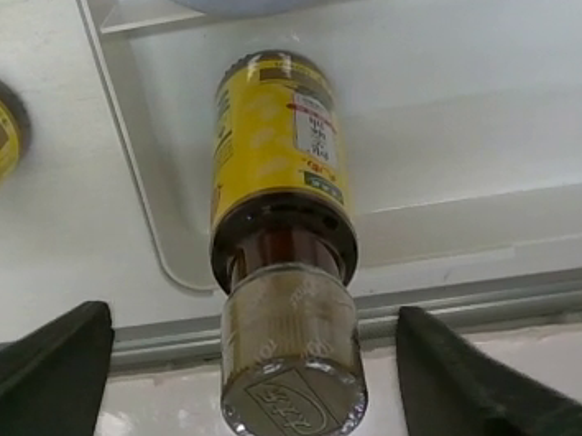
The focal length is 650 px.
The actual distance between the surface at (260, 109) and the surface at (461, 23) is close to 9.2 cm.
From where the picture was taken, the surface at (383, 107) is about 25.4 cm away.
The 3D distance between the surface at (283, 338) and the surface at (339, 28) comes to 14.8 cm.
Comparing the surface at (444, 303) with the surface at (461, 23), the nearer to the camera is the surface at (461, 23).
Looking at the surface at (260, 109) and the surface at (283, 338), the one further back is the surface at (260, 109).
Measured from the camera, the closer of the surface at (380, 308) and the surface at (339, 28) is the surface at (339, 28).
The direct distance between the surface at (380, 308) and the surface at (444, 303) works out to 3.1 cm.
